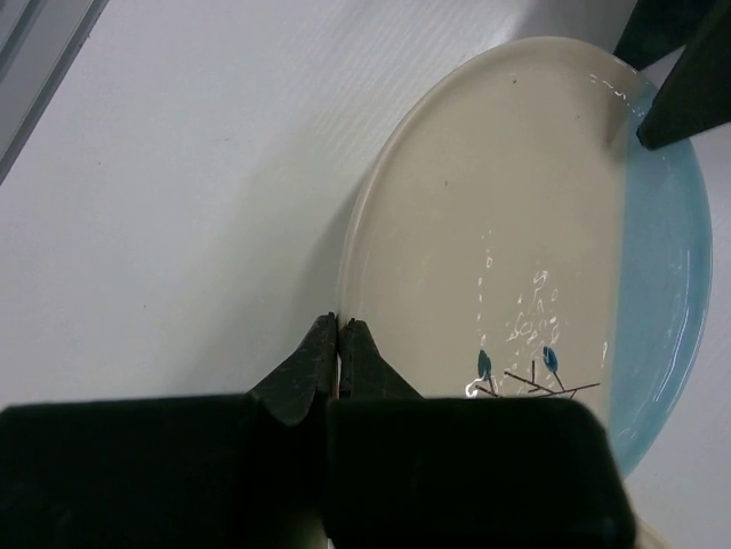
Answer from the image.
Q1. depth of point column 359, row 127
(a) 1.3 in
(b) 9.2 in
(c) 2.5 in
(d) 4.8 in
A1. (b) 9.2 in

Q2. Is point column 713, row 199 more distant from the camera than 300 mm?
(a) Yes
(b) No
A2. (b) No

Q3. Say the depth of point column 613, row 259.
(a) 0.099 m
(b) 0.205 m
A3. (b) 0.205 m

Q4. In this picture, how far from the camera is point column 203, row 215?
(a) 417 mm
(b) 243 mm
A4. (b) 243 mm

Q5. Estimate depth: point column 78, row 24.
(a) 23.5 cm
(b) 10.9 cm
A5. (a) 23.5 cm

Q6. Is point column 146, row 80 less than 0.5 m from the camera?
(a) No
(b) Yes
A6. (b) Yes

